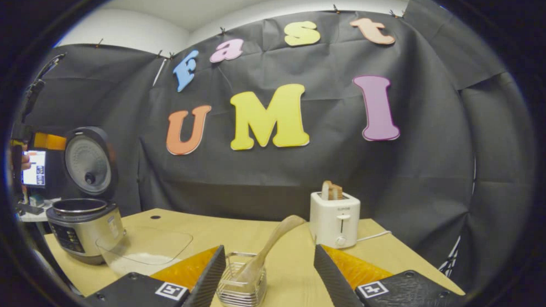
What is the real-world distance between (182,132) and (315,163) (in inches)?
30.13

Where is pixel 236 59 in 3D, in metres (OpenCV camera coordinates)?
(-0.199, -0.632, 0.916)

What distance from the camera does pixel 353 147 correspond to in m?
0.624

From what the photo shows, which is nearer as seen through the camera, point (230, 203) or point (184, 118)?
point (230, 203)

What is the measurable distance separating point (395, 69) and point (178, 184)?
1.256m

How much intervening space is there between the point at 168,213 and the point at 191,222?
235 mm

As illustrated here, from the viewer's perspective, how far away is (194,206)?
2.760ft

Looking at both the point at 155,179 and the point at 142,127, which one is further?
the point at 142,127

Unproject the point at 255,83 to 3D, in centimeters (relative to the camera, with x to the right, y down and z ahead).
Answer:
(-8.0, -39.3, 82.7)

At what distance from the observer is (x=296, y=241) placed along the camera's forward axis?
0.504 m

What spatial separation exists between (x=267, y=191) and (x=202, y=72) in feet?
3.110

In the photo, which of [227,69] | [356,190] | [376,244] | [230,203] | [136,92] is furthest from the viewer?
[136,92]

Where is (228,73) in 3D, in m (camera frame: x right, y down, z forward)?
(-0.242, -0.530, 0.920)

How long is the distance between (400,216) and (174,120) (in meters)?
1.319

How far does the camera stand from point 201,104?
951 millimetres

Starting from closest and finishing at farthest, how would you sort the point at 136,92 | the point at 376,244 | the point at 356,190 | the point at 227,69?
the point at 376,244 → the point at 356,190 → the point at 227,69 → the point at 136,92

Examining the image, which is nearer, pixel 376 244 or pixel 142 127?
pixel 376 244

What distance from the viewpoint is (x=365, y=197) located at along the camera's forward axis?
0.619 m

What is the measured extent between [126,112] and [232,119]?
95.9 cm

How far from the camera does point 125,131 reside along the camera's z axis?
100.4cm

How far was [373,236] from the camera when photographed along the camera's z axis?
1.524 feet

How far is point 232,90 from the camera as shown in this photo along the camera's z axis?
0.882 meters

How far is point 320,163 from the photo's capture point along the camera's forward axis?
26.02 inches
